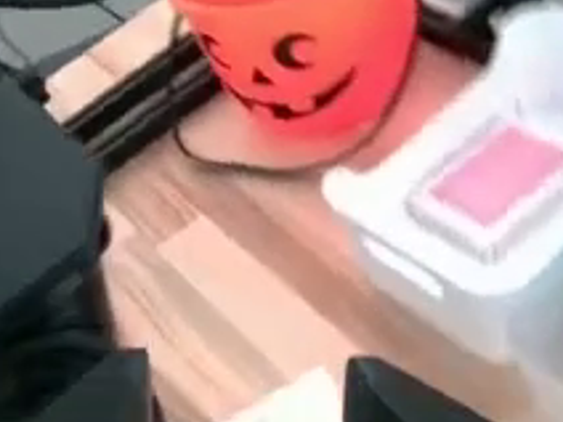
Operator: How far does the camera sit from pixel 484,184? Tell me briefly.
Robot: Close to 0.560 m.
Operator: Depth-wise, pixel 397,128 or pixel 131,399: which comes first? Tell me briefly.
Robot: The nearer one is pixel 131,399.
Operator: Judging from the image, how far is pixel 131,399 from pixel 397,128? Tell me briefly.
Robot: The distance is about 0.575 m.
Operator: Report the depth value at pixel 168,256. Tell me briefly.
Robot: Roughly 0.627 m from the viewpoint.
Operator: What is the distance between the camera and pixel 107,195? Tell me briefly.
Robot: Pixel 107,195 sits about 0.695 m away.
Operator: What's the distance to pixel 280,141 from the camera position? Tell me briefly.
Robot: Approximately 0.672 m.
